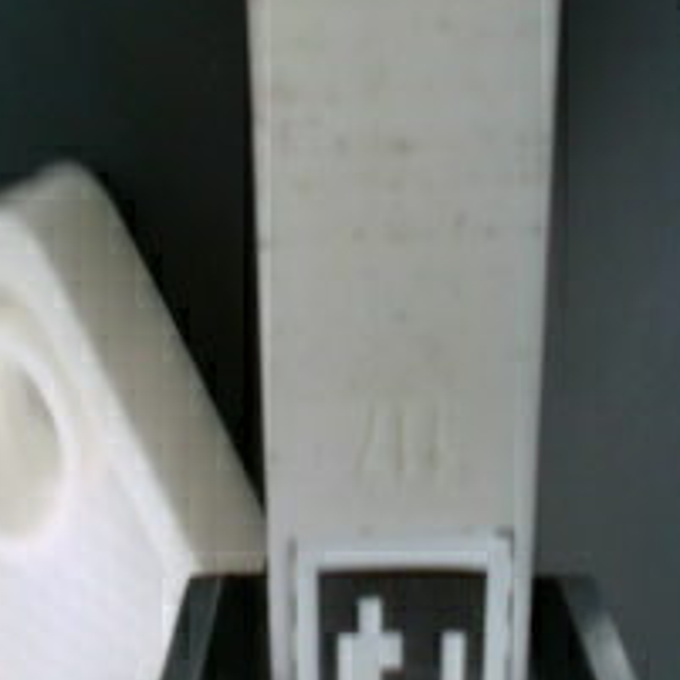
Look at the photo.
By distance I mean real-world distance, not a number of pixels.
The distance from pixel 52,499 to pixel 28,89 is 0.057 m.
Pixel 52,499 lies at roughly 0.135 m from the camera.
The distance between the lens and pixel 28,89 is 0.134 m.
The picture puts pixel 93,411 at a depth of 0.116 m.
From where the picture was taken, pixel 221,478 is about 0.137 m away.
